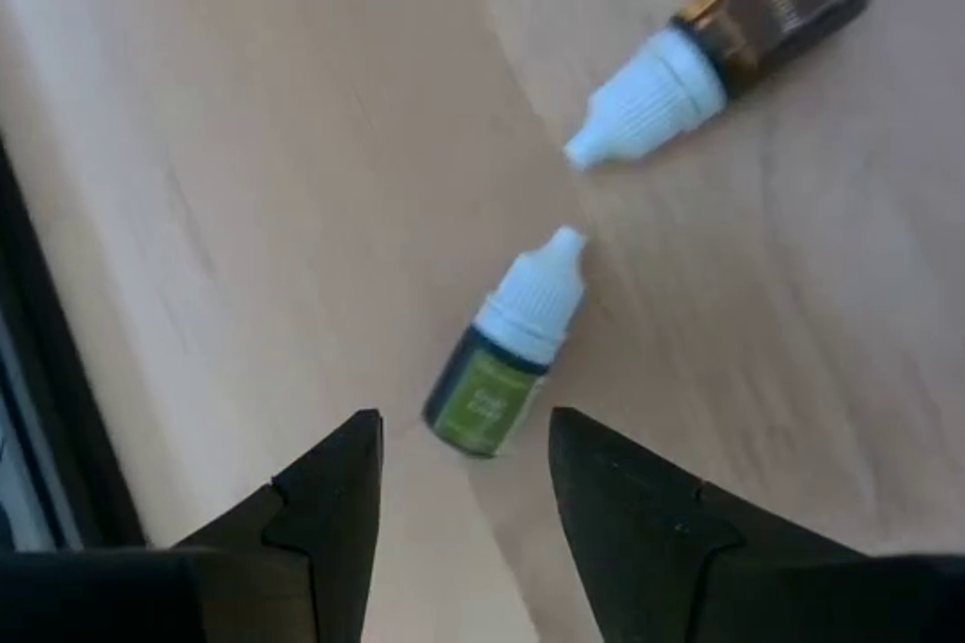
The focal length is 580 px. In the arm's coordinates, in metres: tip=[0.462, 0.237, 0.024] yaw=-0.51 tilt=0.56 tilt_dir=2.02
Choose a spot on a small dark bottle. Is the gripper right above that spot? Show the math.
Small dark bottle: pixel (731, 41)
Where the gripper would land: (472, 422)
Offset right in the image ≈ 0.045 m
Offset up in the image ≈ 0.065 m
Image right, in the arm's axes = (cos(yaw), sin(yaw)) = (cos(-0.51), sin(-0.51)) = (0.873, -0.488)
Image up, in the arm's axes = (-sin(yaw), cos(yaw)) = (0.488, 0.873)
Move = offset right × image right + offset up × image up = 0.045 × (0.873, -0.488) + 0.065 × (0.488, 0.873) = (0.071, 0.035) m
Goal = tip + move = (0.462, 0.237) + (0.071, 0.035) = (0.533, 0.272) m
Distance to move = √(0.071² + 0.035²) = 0.079 m
Lined up (within 0.02 m)? 0.079 ≥ 0.02, so no
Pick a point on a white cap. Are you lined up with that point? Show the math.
White cap: pixel (663, 91)
Where the gripper would land: (472, 422)
Offset right in the image ≈ 0.035 m
Offset up in the image ≈ 0.058 m
Image right, in the arm's axes = (cos(yaw), sin(yaw)) = (cos(-0.51), sin(-0.51)) = (0.873, -0.488)
Image up, in the arm's axes = (-sin(yaw), cos(yaw)) = (0.488, 0.873)
Move = offset right × image right + offset up × image up = 0.035 × (0.873, -0.488) + 0.058 × (0.488, 0.873) = (0.059, 0.034) m
Goal = tip + move = (0.462, 0.237) + (0.059, 0.034) = (0.521, 0.271) m
Distance to move = √(0.059² + 0.034²) = 0.068 m
Lined up (within 0.02 m)? 0.068 ≥ 0.02, so no
